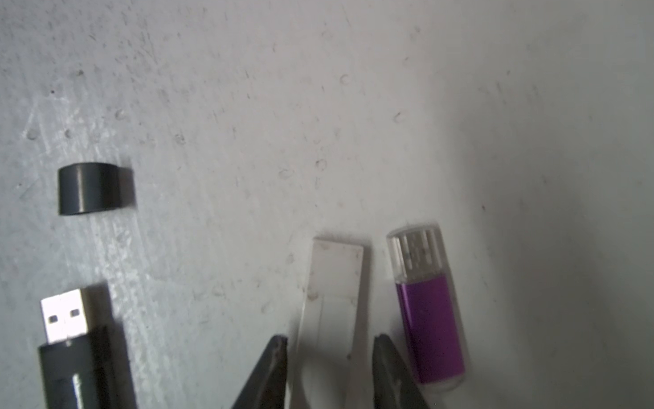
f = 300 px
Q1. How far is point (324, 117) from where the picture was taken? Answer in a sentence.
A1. Point (324, 117) sits about 4.3 inches away.

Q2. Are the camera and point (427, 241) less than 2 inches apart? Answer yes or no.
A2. No

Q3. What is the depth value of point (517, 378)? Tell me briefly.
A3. Looks like 4.4 inches.

